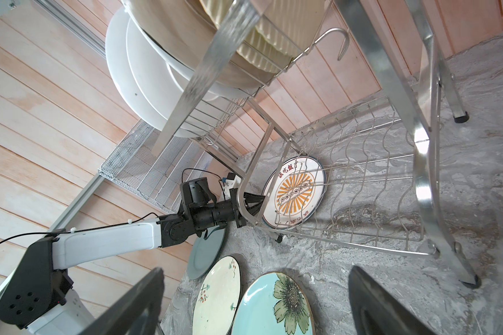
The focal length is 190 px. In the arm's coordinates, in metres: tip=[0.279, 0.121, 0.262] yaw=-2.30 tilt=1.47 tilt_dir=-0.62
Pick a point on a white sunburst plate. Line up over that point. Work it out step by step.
White sunburst plate: at (296, 195)
Spot straight below the gripper: below the picture
Gap right in the picture ≈ -0.111 m
Gap up in the picture ≈ 0.330 m
Picture right, in the arm's axes = (cos(yaw), sin(yaw)) = (cos(-2.30), sin(-2.30)) = (-0.666, -0.746)
Picture up, in the arm's axes = (-sin(yaw), cos(yaw)) = (0.746, -0.666)
Move = gap right * picture right + gap up * picture up = -0.111 * (-0.666, -0.746) + 0.330 * (0.746, -0.666) = (0.320, -0.137) m
New position = tip + move = (0.279, 0.121) + (0.320, -0.137) = (0.599, -0.016) m
Length of the move = sqrt(0.320^2 + (-0.137)^2) = 0.348 m
Lined up already (within 0.02 m)? 0.348 >= 0.02, so no
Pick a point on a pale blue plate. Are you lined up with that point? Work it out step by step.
Pale blue plate: at (273, 317)
Spot straight below the gripper: below the picture
Gap right in the picture ≈ -0.211 m
Gap up in the picture ≈ 0.097 m
Picture right, in the arm's axes = (cos(yaw), sin(yaw)) = (cos(-2.30), sin(-2.30)) = (-0.666, -0.746)
Picture up, in the arm's axes = (-sin(yaw), cos(yaw)) = (0.746, -0.666)
Move = gap right * picture right + gap up * picture up = -0.211 * (-0.666, -0.746) + 0.097 * (0.746, -0.666) = (0.213, 0.093) m
New position = tip + move = (0.279, 0.121) + (0.213, 0.093) = (0.492, 0.214) m
Length of the move = sqrt(0.213^2 + 0.093^2) = 0.232 m
Lined up (within 0.02 m)? 0.232 >= 0.02, so no
